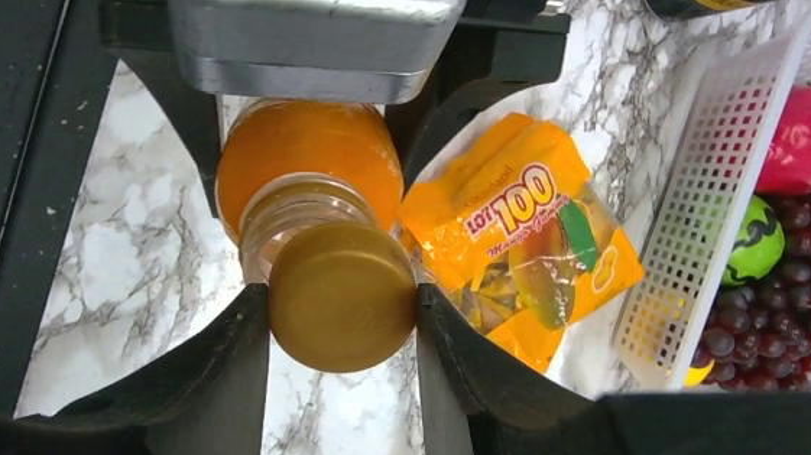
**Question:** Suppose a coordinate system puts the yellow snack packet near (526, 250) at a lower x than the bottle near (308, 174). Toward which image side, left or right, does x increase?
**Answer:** Left

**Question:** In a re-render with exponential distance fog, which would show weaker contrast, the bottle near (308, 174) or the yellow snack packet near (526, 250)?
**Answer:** The yellow snack packet

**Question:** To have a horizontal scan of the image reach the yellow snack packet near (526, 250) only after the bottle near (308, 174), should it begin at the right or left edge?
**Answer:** Left

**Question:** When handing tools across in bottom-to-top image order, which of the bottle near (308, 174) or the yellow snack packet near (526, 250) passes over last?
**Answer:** The bottle

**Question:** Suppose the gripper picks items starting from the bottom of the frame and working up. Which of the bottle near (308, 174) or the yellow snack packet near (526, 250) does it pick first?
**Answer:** The yellow snack packet

